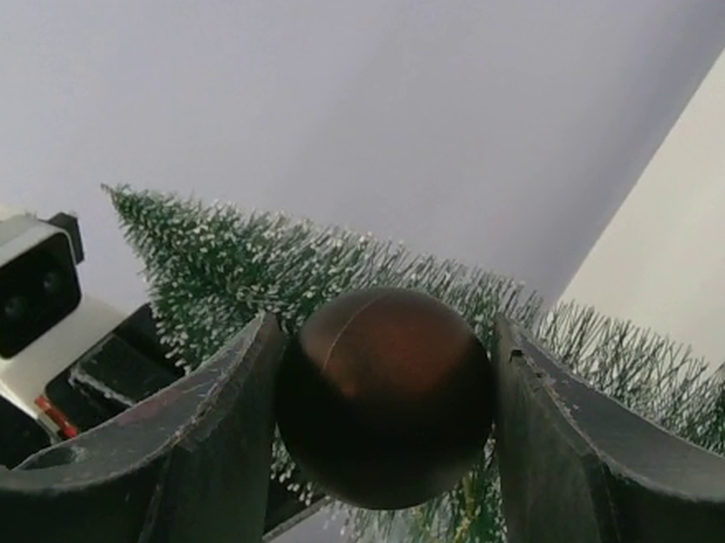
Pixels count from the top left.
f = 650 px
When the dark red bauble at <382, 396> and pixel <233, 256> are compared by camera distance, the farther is pixel <233, 256>.
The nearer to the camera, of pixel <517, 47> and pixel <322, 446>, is pixel <322, 446>.
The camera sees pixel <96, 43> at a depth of 0.550 m.
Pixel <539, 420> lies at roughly 0.093 m from the camera.
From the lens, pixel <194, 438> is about 0.083 m away.
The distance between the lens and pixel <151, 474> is 0.068 m.
